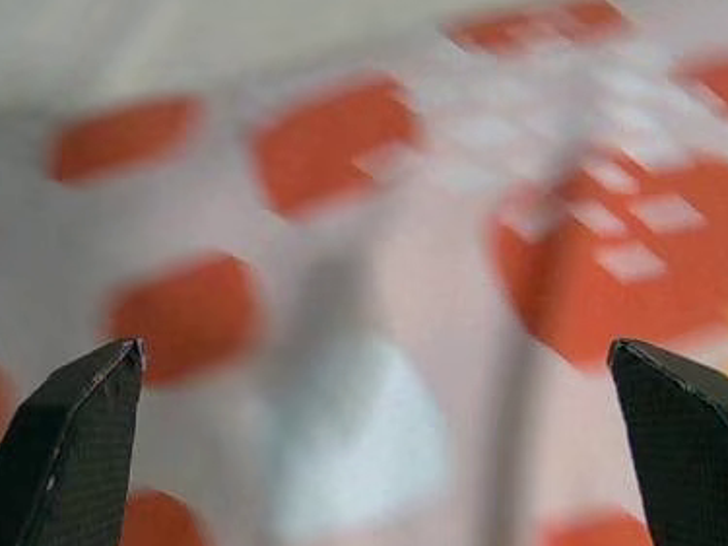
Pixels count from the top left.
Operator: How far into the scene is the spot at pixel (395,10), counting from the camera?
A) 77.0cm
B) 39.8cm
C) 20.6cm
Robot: B
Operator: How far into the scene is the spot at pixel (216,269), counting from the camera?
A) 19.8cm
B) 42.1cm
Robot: A
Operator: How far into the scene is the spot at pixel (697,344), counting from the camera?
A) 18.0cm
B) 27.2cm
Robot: A
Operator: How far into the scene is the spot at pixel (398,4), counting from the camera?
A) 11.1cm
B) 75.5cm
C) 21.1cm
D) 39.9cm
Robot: D
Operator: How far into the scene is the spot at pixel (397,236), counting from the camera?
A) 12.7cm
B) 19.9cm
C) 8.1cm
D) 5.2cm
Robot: B
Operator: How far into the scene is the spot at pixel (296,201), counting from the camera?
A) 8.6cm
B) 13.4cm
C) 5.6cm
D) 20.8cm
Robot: D
